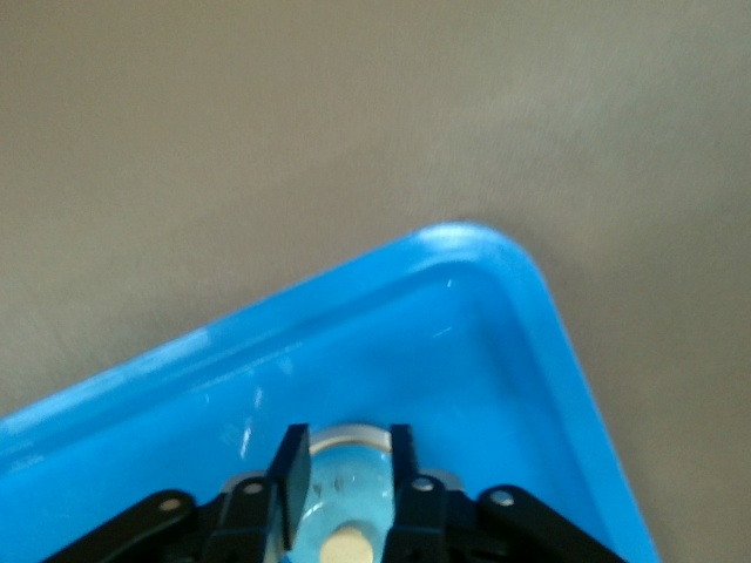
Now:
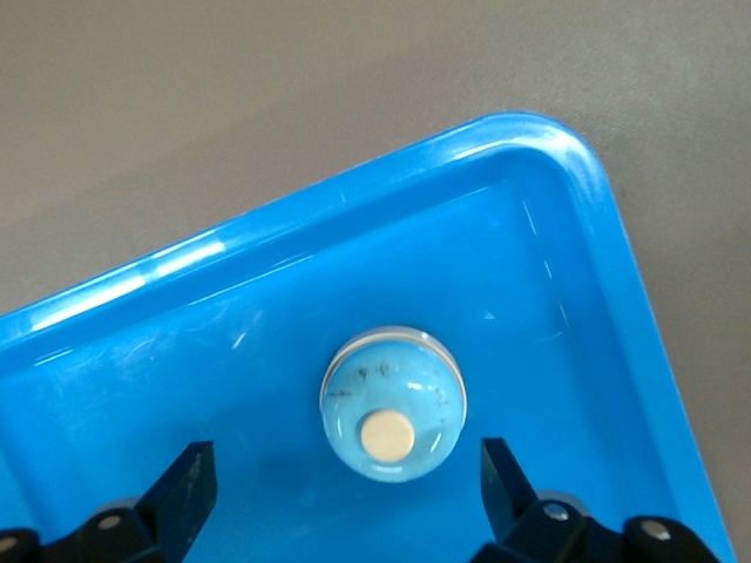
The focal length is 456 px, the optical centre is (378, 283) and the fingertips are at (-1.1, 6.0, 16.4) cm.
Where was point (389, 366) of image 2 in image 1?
[344, 480]
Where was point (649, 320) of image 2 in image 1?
[594, 419]
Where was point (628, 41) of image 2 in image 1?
[557, 139]
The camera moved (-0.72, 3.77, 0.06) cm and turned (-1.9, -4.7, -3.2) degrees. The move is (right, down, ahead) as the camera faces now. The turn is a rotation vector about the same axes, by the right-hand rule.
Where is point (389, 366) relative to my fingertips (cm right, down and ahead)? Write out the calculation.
Match in image 1: (344, 480)
Lens distortion: small
With the camera's turn undone = (344, 480) rotated by (1.9, 4.7, 3.2) degrees = (371, 461)
Shift in y = 461 - 366 = 95 px
Pixels from centre = 461 - 283 = 178 px
Depth = (focal length · move down - pixels from centre · move ahead) / shift = (456 · 3.77 - 178 · 0.06) / 95 = (1719.12 - 10.68) / 95 = 1708.44 / 95 = 18.0 cm
Right of the camera = (x - centre x) · depth / focal length = (389 - 378) · 18.0 / 456 = 0.4 cm
Down from the camera = (y - centre y) · depth / focal length = (366 - 283) · 18.0 / 456 = 3.3 cm
Offset = (right, down, depth) - fingertips = (0.4, 3.3, 18.0) - (-1.1, 6.0, 16.4) = (1.5, -2.7, 1.6) cm
Between the fingers? no
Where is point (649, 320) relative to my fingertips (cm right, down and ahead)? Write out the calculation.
Match in image 1: (594, 419)
Lens distortion: small
With the camera's turn undone = (594, 419) rotated by (1.9, 4.7, 3.2) degrees = (631, 421)
Shift in y = 421 - 320 = 101 px
Pixels from centre = 421 - 283 = 138 px
Depth = (focal length · move down - pixels from centre · move ahead) / shift = (456 · 3.77 - 138 · 0.06) / 101 = (1719.12 - 8.28) / 101 = 1710.84 / 101 = 16.9 cm
Right of the camera ≈ 10.2 cm
Down from the camera ≈ 1.4 cm
Offset = (right, down, depth) - fingertips = (10.2, 1.4, 16.9) - (-1.1, 6.0, 16.4) = (11.3, -4.6, 0.5) cm
Between the fingers? no
